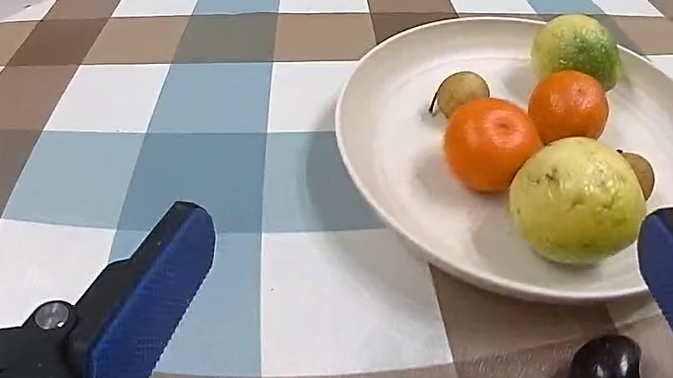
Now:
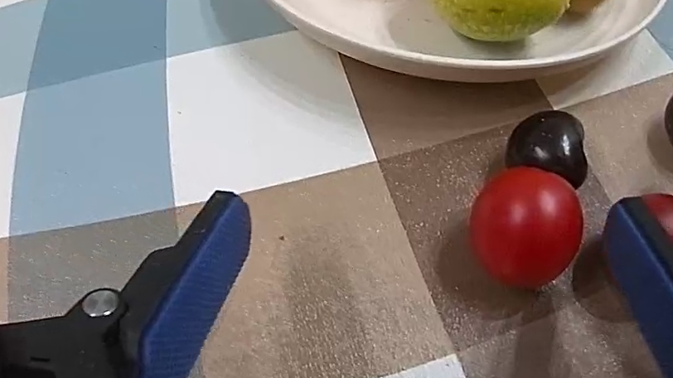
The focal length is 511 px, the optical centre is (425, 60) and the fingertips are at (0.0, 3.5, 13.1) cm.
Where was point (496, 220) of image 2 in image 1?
out of view
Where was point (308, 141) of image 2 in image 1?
[392, 336]
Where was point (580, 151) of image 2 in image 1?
[635, 371]
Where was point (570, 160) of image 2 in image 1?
out of view
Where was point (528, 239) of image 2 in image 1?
out of view
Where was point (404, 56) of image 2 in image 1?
[489, 279]
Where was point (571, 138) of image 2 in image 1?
[629, 360]
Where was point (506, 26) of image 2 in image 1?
[586, 256]
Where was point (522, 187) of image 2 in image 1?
out of view
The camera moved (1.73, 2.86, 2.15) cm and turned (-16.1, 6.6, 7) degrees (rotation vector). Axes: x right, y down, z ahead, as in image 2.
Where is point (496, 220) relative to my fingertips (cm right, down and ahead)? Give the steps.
Same point in image 1: out of view, so can't triangulate
Estimated depth: about 13.4 cm
Right of the camera: about 1.9 cm
Down from the camera: about 4.4 cm
From the fingertips = (right, down, depth) - fingertips = (1.9, 4.4, 13.4) - (0.0, 3.5, 13.1) = (1.9, 0.9, 0.3) cm
Would the fingertips close on that exact spot? yes
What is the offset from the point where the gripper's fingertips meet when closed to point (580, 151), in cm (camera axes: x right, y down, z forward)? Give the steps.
Same point in image 1: (635, 371)
Lens distortion: too large to triangulate
Estimated depth: about 16.0 cm
Right of the camera: about 5.1 cm
Down from the camera: about 3.0 cm
From the fingertips = (right, down, depth) - fingertips = (5.1, 3.0, 16.0) - (0.0, 3.5, 13.1) = (5.1, -0.5, 2.9) cm
Would the fingertips close on that exact spot? no
